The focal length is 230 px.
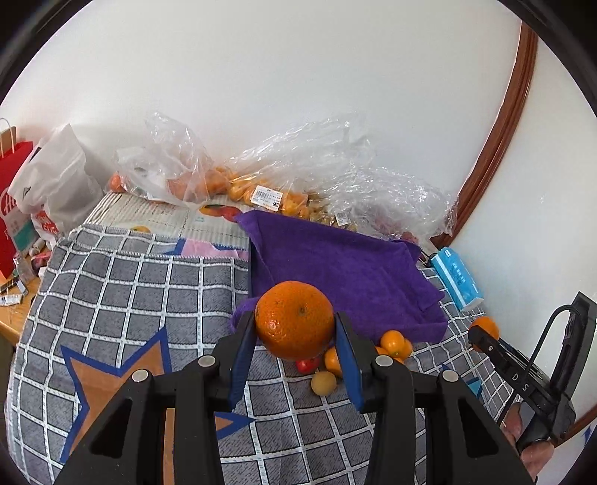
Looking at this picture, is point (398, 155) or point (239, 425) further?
point (398, 155)

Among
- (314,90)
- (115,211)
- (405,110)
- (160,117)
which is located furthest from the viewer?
(405,110)

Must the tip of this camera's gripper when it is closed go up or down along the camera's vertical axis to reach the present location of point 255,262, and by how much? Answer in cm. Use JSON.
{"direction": "up", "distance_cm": 3.0}

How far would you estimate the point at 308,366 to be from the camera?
0.719 ft

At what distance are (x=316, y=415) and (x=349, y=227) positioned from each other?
358 millimetres

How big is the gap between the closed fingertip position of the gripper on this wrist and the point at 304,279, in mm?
197

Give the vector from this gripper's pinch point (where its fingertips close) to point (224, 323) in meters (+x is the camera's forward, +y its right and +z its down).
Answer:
(0.100, -0.075, 0.034)

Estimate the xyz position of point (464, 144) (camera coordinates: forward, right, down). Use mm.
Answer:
(496, 525, -355)

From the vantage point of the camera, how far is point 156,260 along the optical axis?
26.1 centimetres

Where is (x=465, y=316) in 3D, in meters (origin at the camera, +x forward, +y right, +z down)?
(0.413, 0.396, 0.133)

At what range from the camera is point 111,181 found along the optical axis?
0.996ft

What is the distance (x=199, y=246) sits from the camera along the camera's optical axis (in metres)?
0.308

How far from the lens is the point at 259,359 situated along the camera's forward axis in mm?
220

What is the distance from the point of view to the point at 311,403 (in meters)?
0.201

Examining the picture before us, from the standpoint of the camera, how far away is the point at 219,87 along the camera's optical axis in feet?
1.117

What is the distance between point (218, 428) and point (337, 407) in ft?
0.405

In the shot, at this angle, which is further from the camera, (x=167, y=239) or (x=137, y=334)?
(x=167, y=239)

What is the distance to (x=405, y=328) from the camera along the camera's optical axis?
0.277 meters

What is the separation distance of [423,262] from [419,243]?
0.232 feet

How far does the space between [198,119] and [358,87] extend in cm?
34.7

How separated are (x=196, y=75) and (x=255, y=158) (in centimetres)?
22.6

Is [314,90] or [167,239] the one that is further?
[314,90]

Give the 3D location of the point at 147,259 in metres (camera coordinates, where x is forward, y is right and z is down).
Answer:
(0.255, -0.191, 0.000)

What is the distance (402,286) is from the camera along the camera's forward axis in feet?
1.314

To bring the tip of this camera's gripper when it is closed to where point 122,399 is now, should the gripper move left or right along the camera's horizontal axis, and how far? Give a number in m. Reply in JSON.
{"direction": "left", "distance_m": 0.055}

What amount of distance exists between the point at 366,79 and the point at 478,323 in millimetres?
499

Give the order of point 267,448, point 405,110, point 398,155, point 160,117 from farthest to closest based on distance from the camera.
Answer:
1. point 398,155
2. point 405,110
3. point 160,117
4. point 267,448
